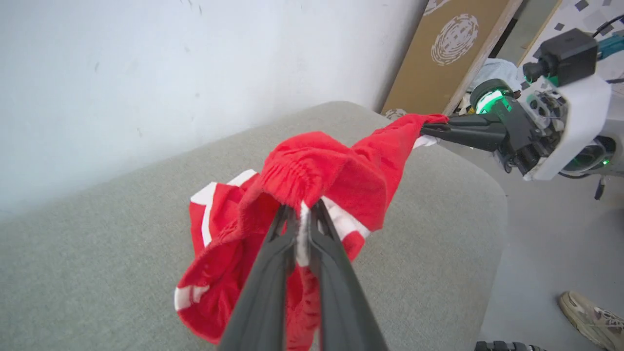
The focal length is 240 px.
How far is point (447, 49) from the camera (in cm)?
87.1
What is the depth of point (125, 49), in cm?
35.5
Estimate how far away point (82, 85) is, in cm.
34.1
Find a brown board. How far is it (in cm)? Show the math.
Position in the image: (449, 49)
Endpoints: (415, 34), (476, 72)
Span in pixels = √((476 - 415)² + (72 - 34)²) = 72 px
Real span ≈ 27.3 cm
Distance from the camera = focal length × real span / span in pixels = 240 × 27.3 / 72 = 91.0 cm
